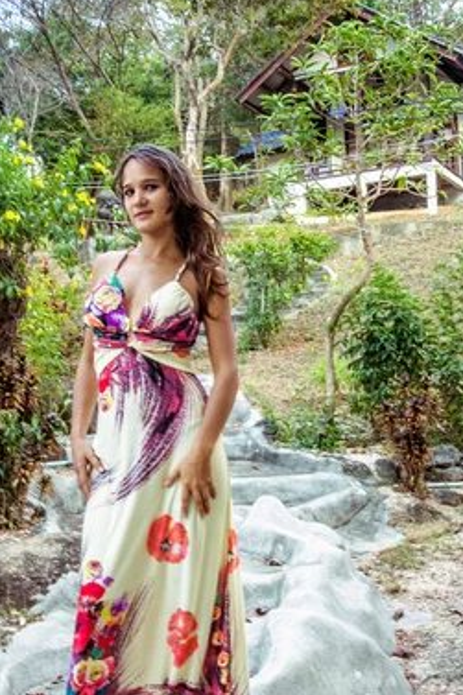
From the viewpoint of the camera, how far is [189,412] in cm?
260

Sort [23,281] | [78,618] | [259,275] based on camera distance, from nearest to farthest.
[78,618] → [23,281] → [259,275]

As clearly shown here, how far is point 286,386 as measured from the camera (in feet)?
42.1

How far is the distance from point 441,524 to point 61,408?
3217 mm

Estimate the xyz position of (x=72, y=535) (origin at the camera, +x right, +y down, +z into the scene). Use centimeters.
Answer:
(-94, 111, 598)

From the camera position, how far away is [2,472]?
6.61 m

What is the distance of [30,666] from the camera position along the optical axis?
4455 mm

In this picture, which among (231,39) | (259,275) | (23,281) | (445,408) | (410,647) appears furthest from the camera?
(231,39)

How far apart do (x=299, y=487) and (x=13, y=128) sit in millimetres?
3753

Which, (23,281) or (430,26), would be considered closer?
(23,281)

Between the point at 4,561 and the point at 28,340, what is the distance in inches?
114

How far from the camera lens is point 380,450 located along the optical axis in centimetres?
1003

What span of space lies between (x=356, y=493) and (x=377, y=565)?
147 cm

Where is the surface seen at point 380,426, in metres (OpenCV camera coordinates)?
(1.38, 0.74, 9.48)

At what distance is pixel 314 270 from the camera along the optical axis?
54.6 ft

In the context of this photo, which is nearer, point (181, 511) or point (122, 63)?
point (181, 511)

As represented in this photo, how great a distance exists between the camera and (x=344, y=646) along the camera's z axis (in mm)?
4339

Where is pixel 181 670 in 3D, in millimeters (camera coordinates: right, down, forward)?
(-123, 795, 2472)

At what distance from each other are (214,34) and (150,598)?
20.1 meters

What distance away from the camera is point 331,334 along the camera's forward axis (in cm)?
1105

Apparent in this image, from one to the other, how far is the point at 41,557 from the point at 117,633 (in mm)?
3193

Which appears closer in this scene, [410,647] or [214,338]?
[214,338]

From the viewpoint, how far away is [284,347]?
1518 centimetres
